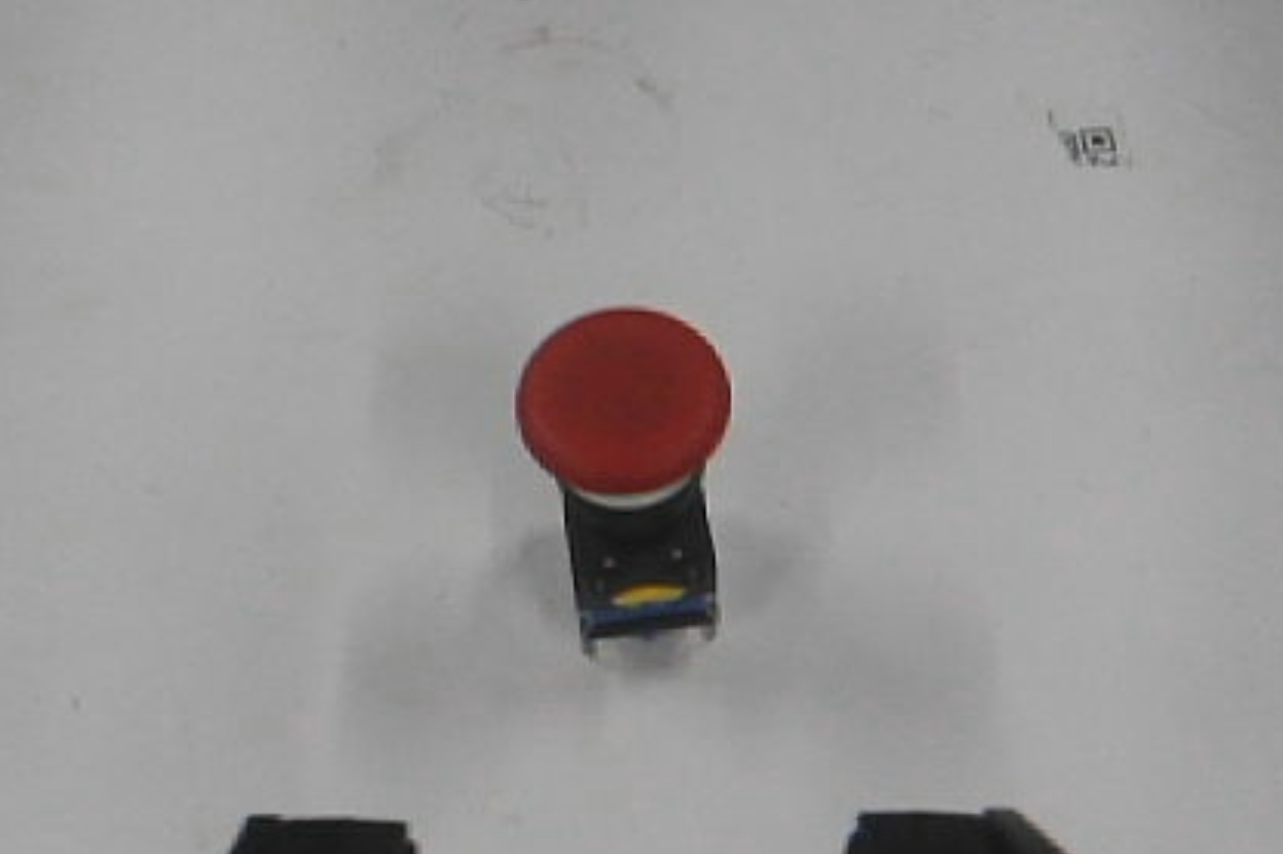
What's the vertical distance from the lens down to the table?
about 12.1 inches
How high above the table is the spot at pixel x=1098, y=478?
about 0.0 inches
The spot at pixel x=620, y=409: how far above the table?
about 3.0 inches
